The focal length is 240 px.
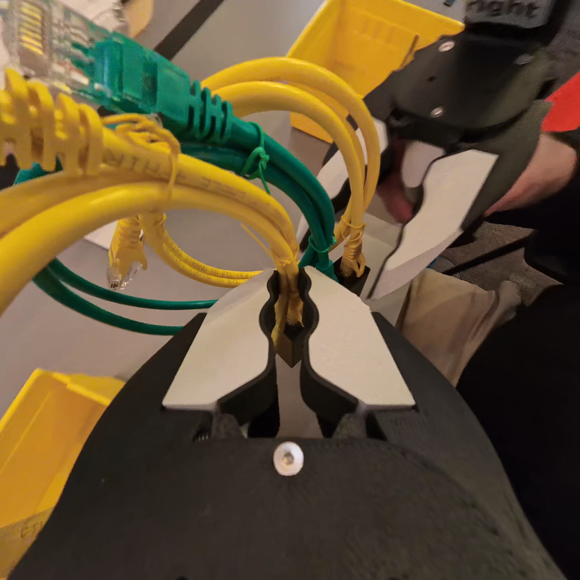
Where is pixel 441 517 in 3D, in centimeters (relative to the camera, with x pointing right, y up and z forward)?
(2.6, -3.9, 4.2)

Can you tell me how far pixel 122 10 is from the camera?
252 mm

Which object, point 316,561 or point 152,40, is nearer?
point 316,561

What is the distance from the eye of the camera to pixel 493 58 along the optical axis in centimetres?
12.8

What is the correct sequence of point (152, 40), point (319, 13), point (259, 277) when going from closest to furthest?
1. point (259, 277)
2. point (319, 13)
3. point (152, 40)

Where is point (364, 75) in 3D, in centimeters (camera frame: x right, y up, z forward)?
(14.4, 41.4, 47.0)

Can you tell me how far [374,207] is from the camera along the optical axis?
40.3 centimetres

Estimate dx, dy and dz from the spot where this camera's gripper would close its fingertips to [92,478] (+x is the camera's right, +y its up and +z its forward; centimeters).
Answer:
(-4.0, -4.9, -9.3)

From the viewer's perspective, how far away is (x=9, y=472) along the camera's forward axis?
239mm

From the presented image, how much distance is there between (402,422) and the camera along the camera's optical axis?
0.194 feet

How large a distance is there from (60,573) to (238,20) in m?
0.769

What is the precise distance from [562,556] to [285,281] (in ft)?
1.094

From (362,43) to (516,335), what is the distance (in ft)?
1.762

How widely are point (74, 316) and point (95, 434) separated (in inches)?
15.34

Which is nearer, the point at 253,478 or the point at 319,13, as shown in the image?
the point at 253,478

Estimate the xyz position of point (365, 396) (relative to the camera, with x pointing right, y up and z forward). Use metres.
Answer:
(0.020, -0.028, 0.064)

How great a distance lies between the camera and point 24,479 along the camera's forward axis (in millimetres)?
256

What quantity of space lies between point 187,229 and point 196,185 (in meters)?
0.356

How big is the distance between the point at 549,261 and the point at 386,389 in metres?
0.401

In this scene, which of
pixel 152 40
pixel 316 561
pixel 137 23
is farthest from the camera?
pixel 152 40

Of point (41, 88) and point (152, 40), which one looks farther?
point (152, 40)

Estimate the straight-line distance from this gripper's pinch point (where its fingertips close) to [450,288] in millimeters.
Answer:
375

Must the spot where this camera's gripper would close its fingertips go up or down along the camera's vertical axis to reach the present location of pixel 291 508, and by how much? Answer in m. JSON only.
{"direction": "down", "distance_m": 0.048}

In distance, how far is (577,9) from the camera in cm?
172.7

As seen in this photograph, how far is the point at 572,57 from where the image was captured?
4.999 ft

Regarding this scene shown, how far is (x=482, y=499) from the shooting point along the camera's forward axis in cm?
4.7

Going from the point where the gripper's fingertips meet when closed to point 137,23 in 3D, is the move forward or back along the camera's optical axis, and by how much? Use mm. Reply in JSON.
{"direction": "forward", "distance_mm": 132}
